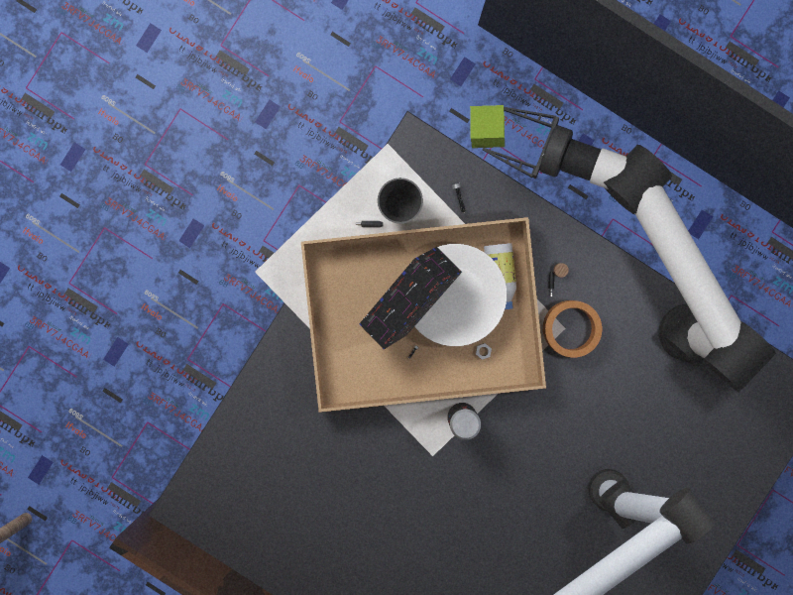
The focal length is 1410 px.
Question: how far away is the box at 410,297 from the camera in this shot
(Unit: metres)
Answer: 2.36 metres

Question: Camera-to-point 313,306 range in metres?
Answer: 2.53 metres

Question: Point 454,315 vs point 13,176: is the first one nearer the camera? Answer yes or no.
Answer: yes

